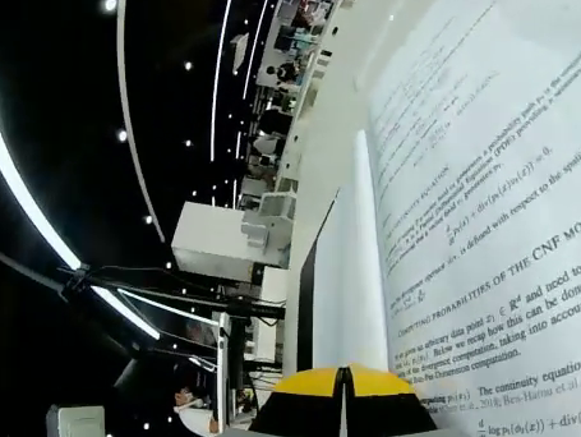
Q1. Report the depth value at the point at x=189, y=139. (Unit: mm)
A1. 4504 millimeters, roughly.

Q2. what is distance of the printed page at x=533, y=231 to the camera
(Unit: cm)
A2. 4.6 centimeters or so.

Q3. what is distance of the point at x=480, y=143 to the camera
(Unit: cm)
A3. The point at x=480, y=143 sits about 7.1 centimeters away.

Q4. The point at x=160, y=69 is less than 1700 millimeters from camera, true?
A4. no

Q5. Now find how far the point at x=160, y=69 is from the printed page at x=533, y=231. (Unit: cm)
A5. Estimated: 409.2 centimeters.

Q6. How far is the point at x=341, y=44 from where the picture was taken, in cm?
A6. It's roughly 61.7 centimeters from the lens.

